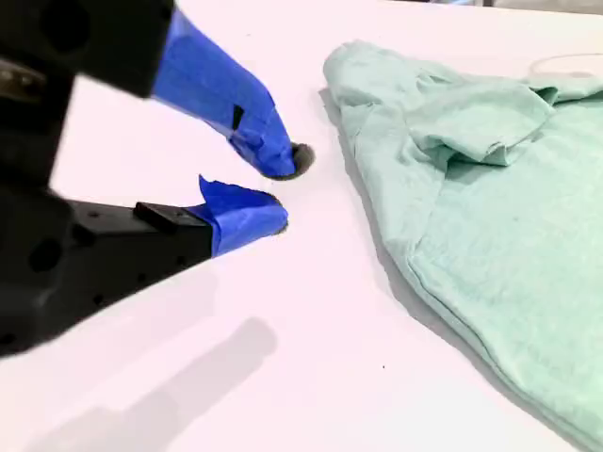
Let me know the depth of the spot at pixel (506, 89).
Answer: Looking through the camera, the spot at pixel (506, 89) is about 16.2 centimeters away.
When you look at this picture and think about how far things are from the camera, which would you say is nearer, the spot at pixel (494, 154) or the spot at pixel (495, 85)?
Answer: Between the spot at pixel (494, 154) and the spot at pixel (495, 85), the one closer to the camera is the spot at pixel (494, 154).
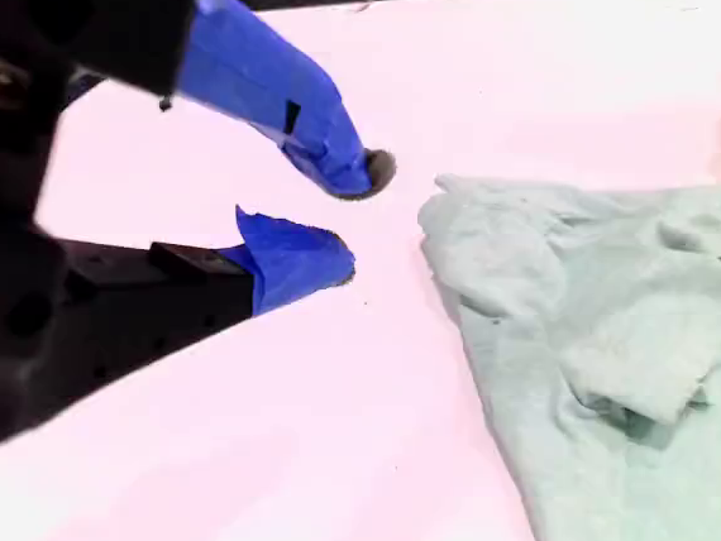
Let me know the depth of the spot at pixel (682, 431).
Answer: Looking through the camera, the spot at pixel (682, 431) is about 14.3 centimeters away.
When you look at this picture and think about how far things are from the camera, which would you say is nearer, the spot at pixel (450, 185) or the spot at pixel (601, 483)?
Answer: Between the spot at pixel (450, 185) and the spot at pixel (601, 483), the one closer to the camera is the spot at pixel (601, 483).
